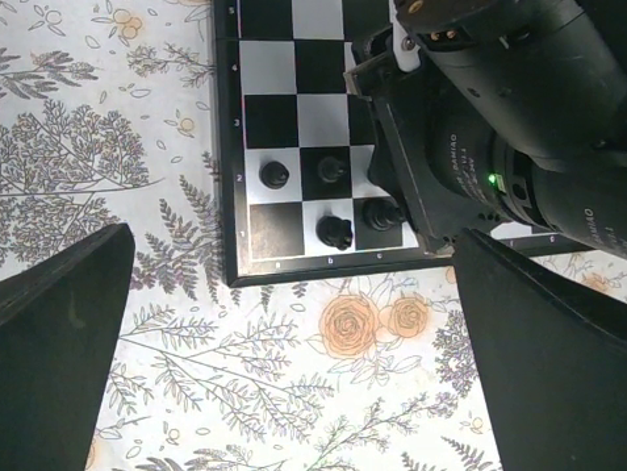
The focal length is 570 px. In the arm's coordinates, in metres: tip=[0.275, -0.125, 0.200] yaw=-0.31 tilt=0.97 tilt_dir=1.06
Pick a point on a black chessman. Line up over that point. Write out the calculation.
Black chessman: pixel (334, 226)
Where the gripper would land: (207, 221)
Offset right in the picture: about 0.069 m
Offset up in the picture: about -0.003 m
Picture right, in the arm's axes = (cos(yaw), sin(yaw)) = (cos(-0.31), sin(-0.31)) = (0.952, -0.305)
Picture up, in the arm's axes = (-sin(yaw), cos(yaw)) = (0.305, 0.952)
Move = offset right * picture right + offset up * picture up = 0.069 * (0.952, -0.305) + (-0.003) * (0.305, 0.952) = (0.065, -0.024) m
New position = tip + move = (0.275, -0.125) + (0.065, -0.024) = (0.340, -0.149) m
Distance to move = sqrt(0.065^2 + (-0.024)^2) = 0.069 m
Already lined up (within 0.02 m)? 0.069 >= 0.02, so no
